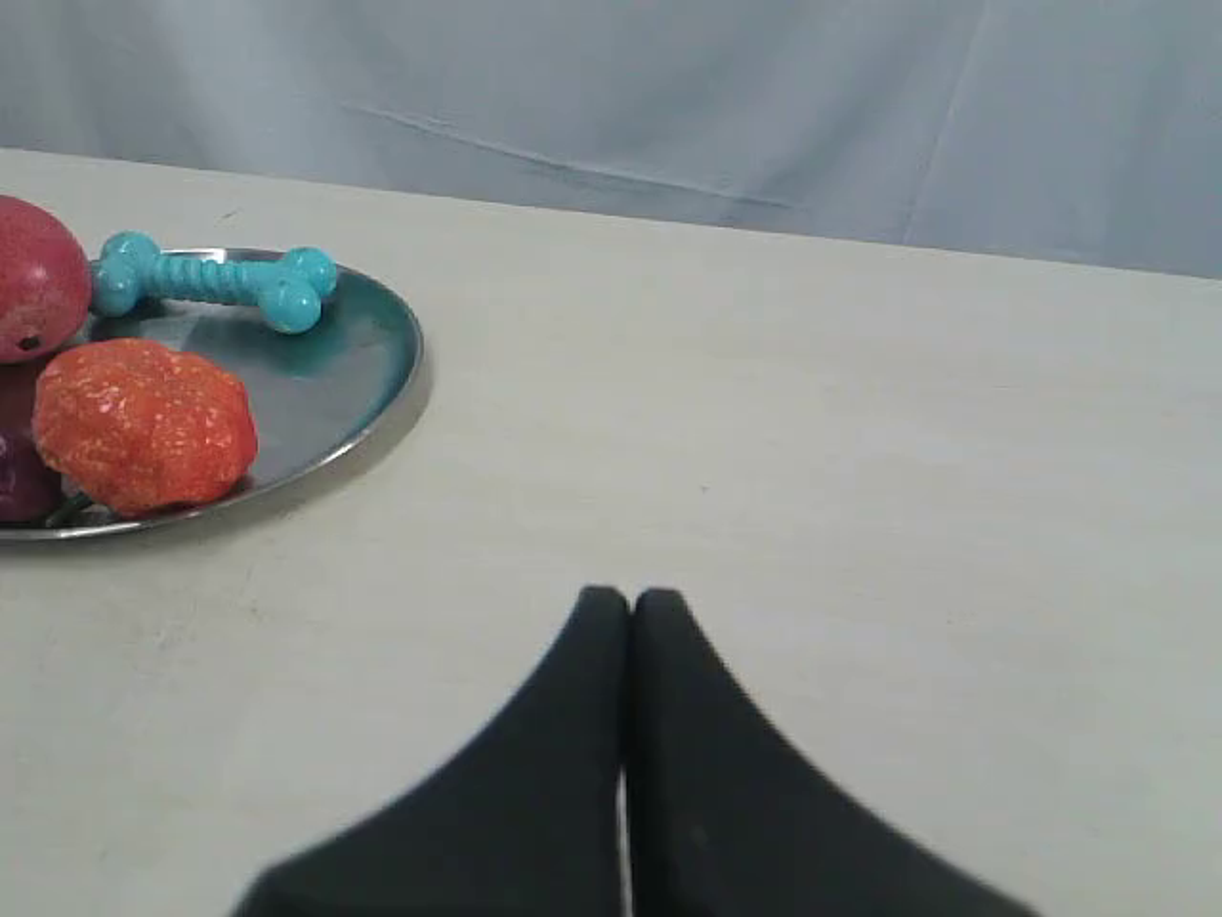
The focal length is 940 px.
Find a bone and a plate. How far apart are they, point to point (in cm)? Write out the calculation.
Bone: at (216, 281), depth ≈ 51.3 cm
Plate: at (373, 373), depth ≈ 47.5 cm
Offset in the image plane ≈ 10.7 cm
Depth offset = 51.3 − 47.5 = 3.8 cm
Total distance = √(offset in the image plane² + depth offset²) = √(10.7² + 3.8²) = 11.4 cm
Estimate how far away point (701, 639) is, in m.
0.103
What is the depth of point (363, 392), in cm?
46.3
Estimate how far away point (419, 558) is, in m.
0.381
